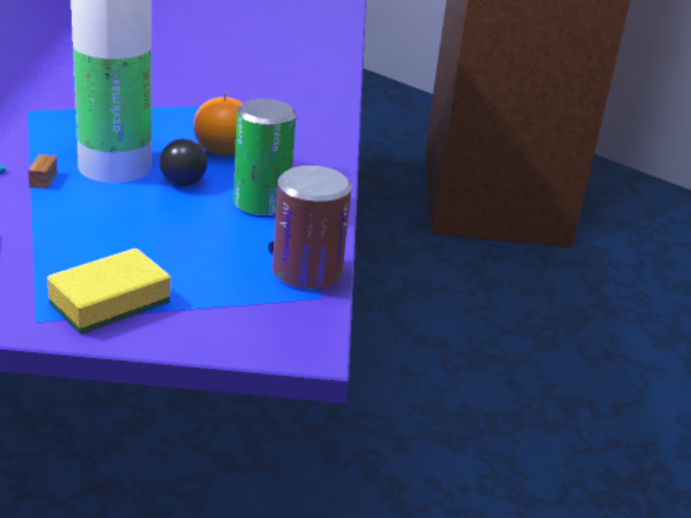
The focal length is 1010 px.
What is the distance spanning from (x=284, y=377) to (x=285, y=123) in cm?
31.6

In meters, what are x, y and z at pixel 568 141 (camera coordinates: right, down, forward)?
(0.594, -0.313, 2.683)

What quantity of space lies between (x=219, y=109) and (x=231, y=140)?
0.133ft

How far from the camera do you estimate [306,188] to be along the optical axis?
0.988m

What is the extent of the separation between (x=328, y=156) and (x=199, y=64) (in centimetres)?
36.0

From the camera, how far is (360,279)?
2604 mm

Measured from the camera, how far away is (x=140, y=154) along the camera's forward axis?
1.195m

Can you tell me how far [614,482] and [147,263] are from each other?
1353mm

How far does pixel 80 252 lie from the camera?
3.468 feet

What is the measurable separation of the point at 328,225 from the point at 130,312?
0.208 metres

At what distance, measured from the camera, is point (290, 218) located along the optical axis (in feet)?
3.260

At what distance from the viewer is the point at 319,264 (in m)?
1.015

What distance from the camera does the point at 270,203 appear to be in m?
1.146

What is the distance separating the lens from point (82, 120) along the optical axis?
45.96 inches

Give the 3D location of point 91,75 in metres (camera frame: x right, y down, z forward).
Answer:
(-0.285, -0.207, 1.129)

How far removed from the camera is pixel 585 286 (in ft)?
8.785

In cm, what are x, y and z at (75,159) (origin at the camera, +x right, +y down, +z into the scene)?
(-33.3, -12.3, 123.9)
